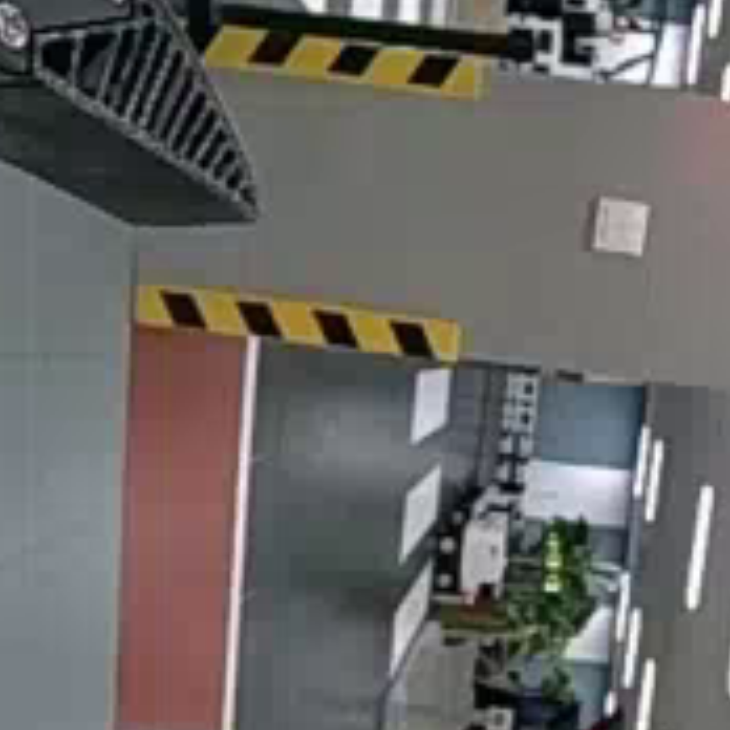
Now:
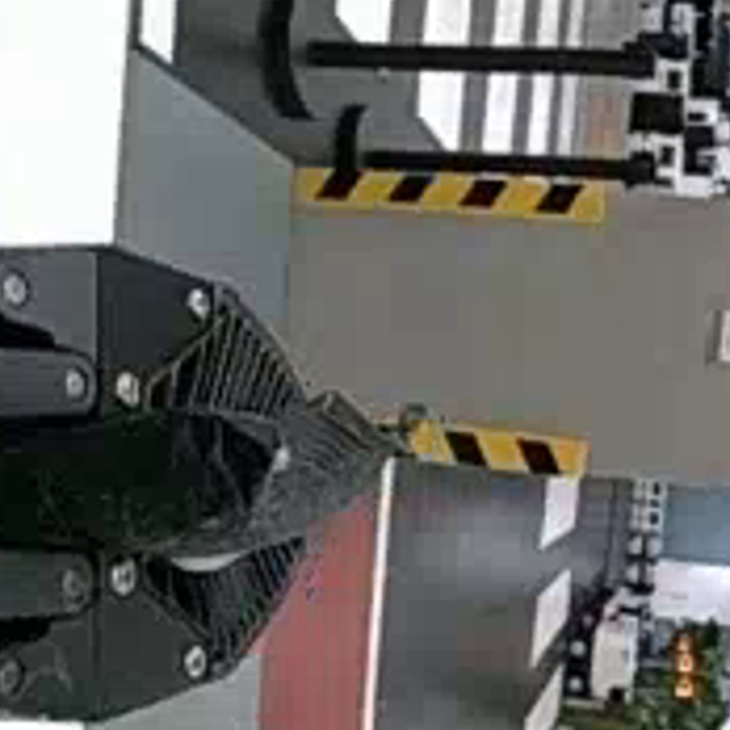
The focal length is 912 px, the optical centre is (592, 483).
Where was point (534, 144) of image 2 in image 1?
[406, 13]
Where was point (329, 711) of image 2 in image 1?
[193, 599]
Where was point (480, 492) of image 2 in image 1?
[348, 386]
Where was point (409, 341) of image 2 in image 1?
[274, 215]
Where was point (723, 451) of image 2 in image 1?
[596, 338]
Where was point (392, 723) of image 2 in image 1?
[259, 614]
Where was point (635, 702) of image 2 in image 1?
[504, 597]
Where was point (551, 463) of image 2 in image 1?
[424, 346]
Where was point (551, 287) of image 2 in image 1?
[425, 164]
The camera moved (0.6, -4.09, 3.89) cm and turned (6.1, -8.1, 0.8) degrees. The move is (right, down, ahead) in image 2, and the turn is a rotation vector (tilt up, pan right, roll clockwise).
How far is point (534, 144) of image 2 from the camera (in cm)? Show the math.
Match in image 1: (406, 13)
Lens distortion: small
Without the rotation = (406, 13) rotated by (-6.1, 8.1, -0.8) degrees = (538, 139)
Disparity in y = 139 - 144 = -5 px, too small to triangulate
Depth by eye ≈ 470.6 cm
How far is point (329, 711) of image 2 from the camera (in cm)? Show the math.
Match in image 1: (193, 599)
Lens distortion: small
Without the rotation = (193, 599) rotated by (-6.1, 8.1, -0.8) degrees = (335, 696)
Disparity in y = 696 - 711 = -15 px
Pixels from centre = 696 - 483 = 213 px
Depth = (focal length × move down - pixels from centre × move ahead) / disparity = (912 × (-4.09) - 213 × 3.89) / (-15) = (-3730.08 - 828.57) / (-15) = -4558.65 / (-15) = 303.9 cm
